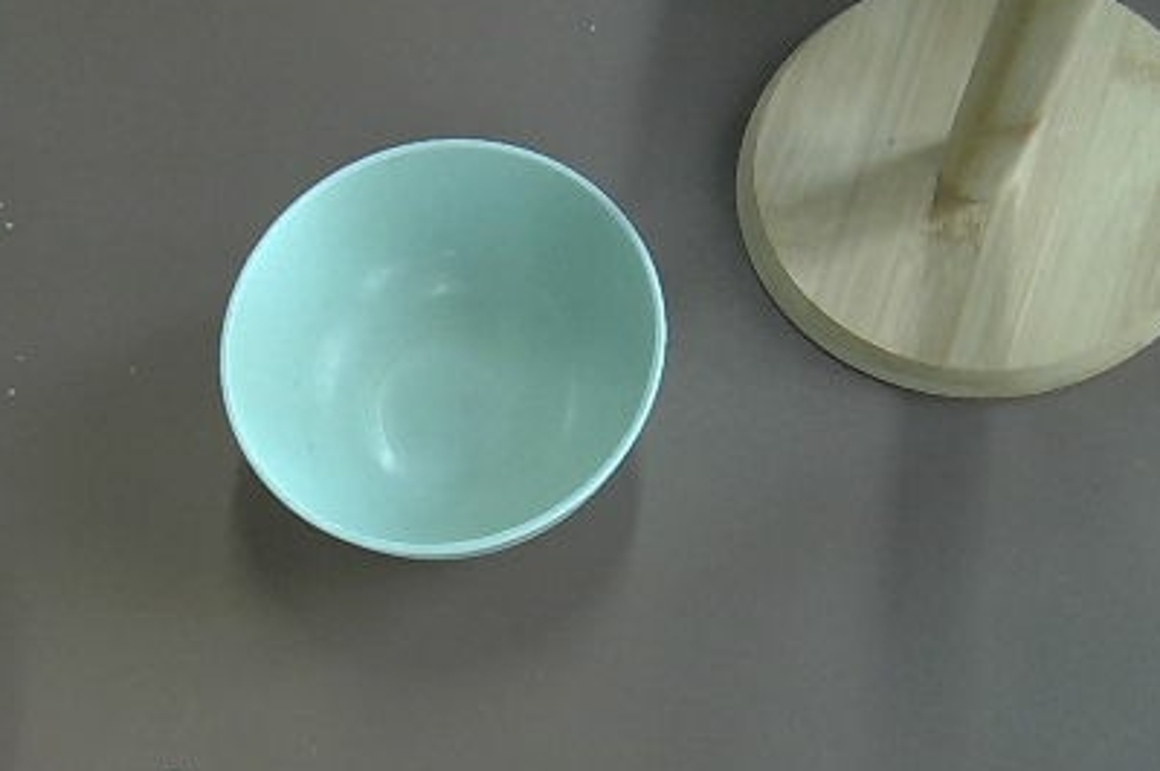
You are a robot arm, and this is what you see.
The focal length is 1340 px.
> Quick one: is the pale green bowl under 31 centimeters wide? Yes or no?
Yes
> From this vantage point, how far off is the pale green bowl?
45.1 centimeters
